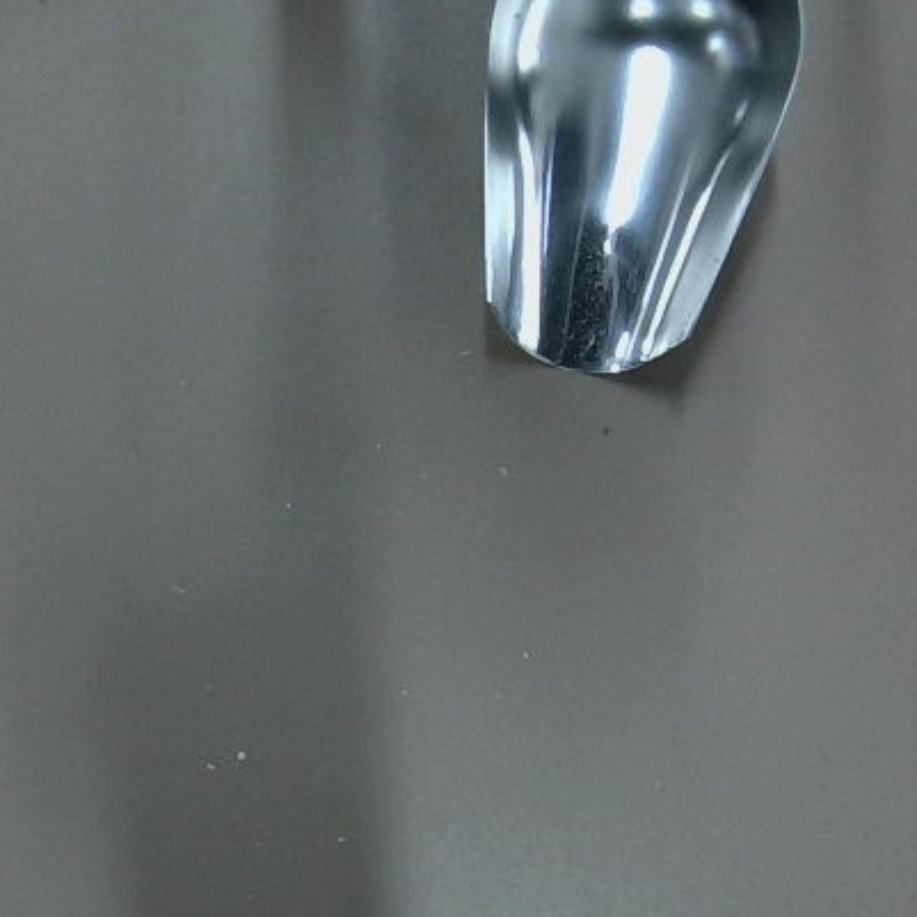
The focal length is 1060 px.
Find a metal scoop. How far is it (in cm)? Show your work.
Position in the image: (639, 99)
Opposite edges: (485, 179), (758, 179)
Apparent span = 758 - 485 = 273 px
Physical span ≈ 8.9 cm
Distance = focal length * physical span / apparent span = 1060 * 8.9 / 273 = 34.6 cm
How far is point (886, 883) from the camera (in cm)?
35.6
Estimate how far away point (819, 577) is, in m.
0.360
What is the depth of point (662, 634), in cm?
36.1
